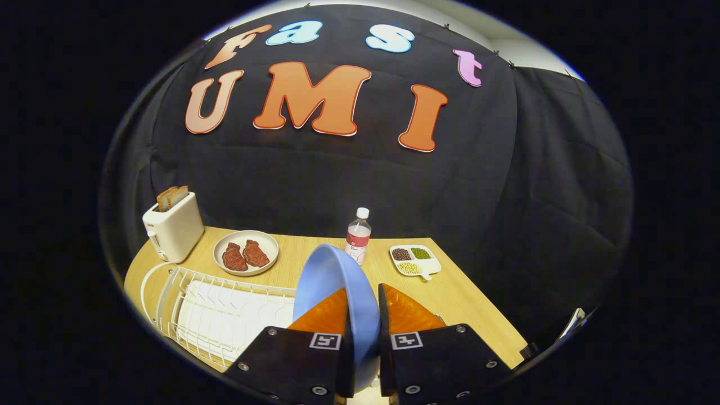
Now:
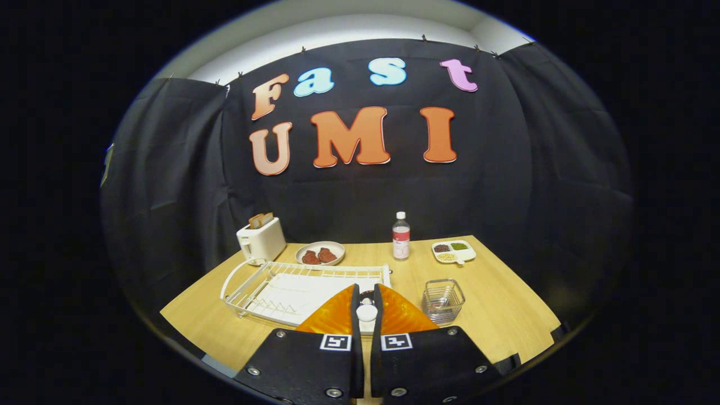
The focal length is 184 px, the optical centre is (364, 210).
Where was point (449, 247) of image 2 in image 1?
[409, 254]
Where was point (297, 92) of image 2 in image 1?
[270, 41]
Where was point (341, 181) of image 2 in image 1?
[285, 151]
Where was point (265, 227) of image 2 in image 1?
[174, 209]
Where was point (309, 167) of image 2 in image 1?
[247, 126]
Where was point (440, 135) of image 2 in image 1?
[424, 119]
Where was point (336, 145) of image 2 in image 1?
[290, 103]
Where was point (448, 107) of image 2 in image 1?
[444, 93]
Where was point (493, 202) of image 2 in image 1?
[458, 205]
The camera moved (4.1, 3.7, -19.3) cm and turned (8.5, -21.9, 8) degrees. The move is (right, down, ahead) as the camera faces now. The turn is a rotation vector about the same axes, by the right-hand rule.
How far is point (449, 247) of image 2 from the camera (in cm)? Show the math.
Match in image 1: (409, 254)
Lens distortion: too large to triangulate
Estimated depth ≈ 61.8 cm
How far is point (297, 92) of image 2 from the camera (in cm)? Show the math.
Match in image 1: (270, 41)
Lens distortion: too large to triangulate
Estimated depth ≈ 70.8 cm
